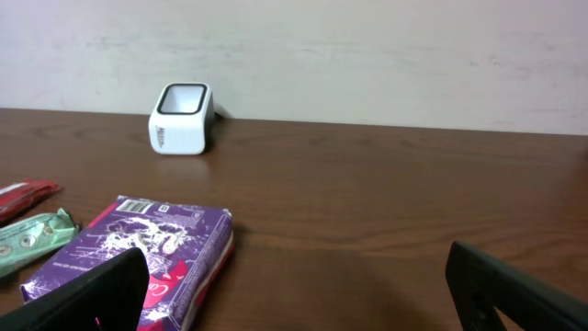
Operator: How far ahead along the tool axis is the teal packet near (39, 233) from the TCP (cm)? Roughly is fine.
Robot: 16 cm.
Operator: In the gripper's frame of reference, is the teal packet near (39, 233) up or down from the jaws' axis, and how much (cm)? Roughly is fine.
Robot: Down: 11 cm.
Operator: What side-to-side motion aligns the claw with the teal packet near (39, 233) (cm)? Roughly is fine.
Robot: Left: 25 cm.
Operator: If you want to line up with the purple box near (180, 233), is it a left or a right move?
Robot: Left.
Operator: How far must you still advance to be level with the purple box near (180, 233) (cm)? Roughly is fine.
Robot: 13 cm.
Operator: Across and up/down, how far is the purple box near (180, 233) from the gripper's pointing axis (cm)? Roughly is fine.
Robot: Left: 10 cm and down: 9 cm.
